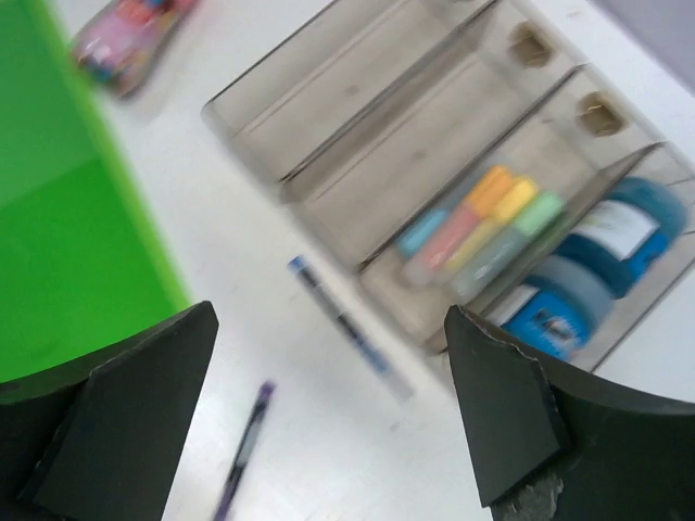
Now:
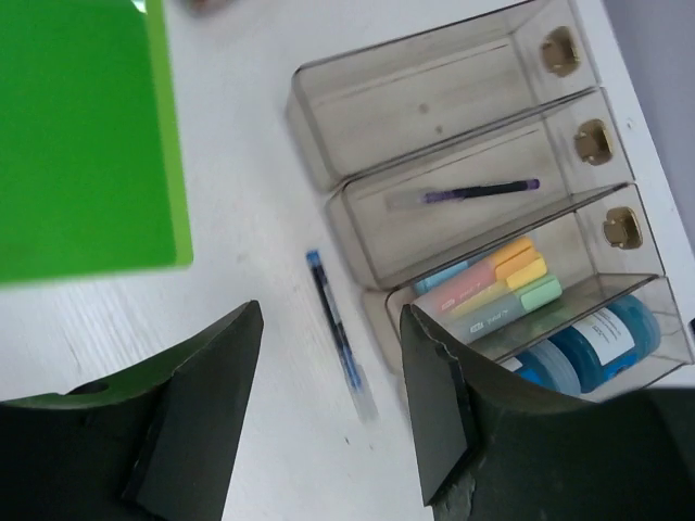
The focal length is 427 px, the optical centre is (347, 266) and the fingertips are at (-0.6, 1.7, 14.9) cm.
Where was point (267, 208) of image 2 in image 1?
[242, 236]
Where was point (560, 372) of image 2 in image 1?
[582, 284]
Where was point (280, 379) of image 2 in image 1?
[298, 382]
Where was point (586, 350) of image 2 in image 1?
[600, 250]
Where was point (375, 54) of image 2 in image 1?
[273, 63]
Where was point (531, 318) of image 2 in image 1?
[537, 241]
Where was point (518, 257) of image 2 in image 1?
[495, 187]
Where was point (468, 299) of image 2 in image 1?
[460, 246]
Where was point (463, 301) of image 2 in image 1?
[454, 250]
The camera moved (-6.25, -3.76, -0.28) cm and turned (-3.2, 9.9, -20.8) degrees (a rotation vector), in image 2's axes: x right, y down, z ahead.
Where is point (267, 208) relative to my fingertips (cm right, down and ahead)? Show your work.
Same point in image 1: (242, 236)
Lens distortion: small
With the camera's turn undone = (242, 236) rotated by (3.2, -9.9, 20.8) degrees = (184, 158)
Shift in x = 184 − 267 = -83 px
Pixels from centre = 184 − 347 = -163 px
Depth = (focal length × move right − pixels from centre × move ahead) / shift = (427 × (-6.25) − (-163) × (-0.28)) / (-83) = (-2668.75 − 45.64) / (-83) = -2714.39 / (-83) = 32.7 cm
Right of the camera = (x − centre x) × depth / focal length = (267 − 347) × 32.7 / 427 = -6.1 cm
Down from the camera = (y − centre y) × depth / focal length = (208 − 266) × 32.7 / 427 = -4.4 cm
From the fingertips = (right, down, depth) − fingertips = (-6.1, -4.4, 32.7) − (-0.6, 1.7, 14.9) = (-5.5, -6.1, 17.8) cm
If I closed now, would that point be between the fingertips? no
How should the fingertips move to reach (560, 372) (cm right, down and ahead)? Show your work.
Same point in image 1: (582, 284)
Lens distortion: small
With the camera's turn undone = (582, 284) rotated by (3.2, -9.9, 20.8) degrees = (478, 324)
Shift in x = 478 − 560 = -82 px
Pixels from centre = 478 − 347 = 131 px
Depth = (focal length × move right − pixels from centre × move ahead) / shift = (427 × (-6.25) − 131 × (-0.28)) / (-82) = (-2668.75 − (-36.68)) / (-82) = -2632.07 / (-82) = 32.1 cm
Right of the camera ≈ 16.2 cm
Down from the camera ≈ 8.1 cm
From the fingertips = (right, down, depth) − fingertips = (16.2, 8.1, 32.1) − (-0.6, 1.7, 14.9) = (16.8, 6.4, 17.2) cm
If I closed now, would that point be between the fingertips? no
